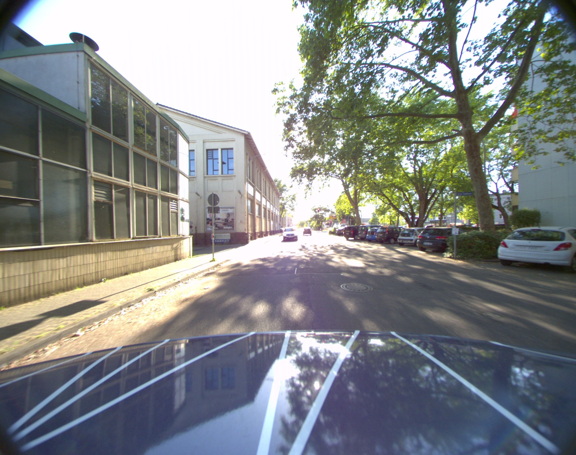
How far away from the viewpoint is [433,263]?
9.99 m

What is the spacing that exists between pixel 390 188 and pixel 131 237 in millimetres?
35089

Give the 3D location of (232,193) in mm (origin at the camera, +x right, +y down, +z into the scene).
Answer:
(-5776, -3668, 20569)

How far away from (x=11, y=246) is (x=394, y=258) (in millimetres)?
15190

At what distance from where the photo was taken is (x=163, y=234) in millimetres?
8942

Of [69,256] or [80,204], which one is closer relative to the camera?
[69,256]

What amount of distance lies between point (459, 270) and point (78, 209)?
13409 millimetres

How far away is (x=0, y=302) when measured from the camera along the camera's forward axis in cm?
377

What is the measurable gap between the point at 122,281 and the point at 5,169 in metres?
4.10

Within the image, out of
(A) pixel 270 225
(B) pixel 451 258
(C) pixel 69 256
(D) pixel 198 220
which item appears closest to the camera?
(C) pixel 69 256

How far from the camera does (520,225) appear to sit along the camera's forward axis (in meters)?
19.0

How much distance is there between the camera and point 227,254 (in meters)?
14.0

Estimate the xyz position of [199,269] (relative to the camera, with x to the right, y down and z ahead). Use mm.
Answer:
(-3679, 1630, 8258)

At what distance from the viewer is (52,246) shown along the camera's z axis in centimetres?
534

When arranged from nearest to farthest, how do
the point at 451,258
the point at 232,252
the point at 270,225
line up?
the point at 451,258, the point at 232,252, the point at 270,225

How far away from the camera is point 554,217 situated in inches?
714

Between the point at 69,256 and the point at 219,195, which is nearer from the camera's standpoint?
the point at 69,256

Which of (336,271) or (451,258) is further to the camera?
(451,258)

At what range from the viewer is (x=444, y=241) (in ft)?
37.3

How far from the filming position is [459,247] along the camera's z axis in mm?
9454

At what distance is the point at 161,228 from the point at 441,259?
14.3m

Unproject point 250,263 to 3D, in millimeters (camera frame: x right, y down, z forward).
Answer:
(-1969, 1702, 10308)

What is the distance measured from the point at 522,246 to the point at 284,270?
8.62 meters
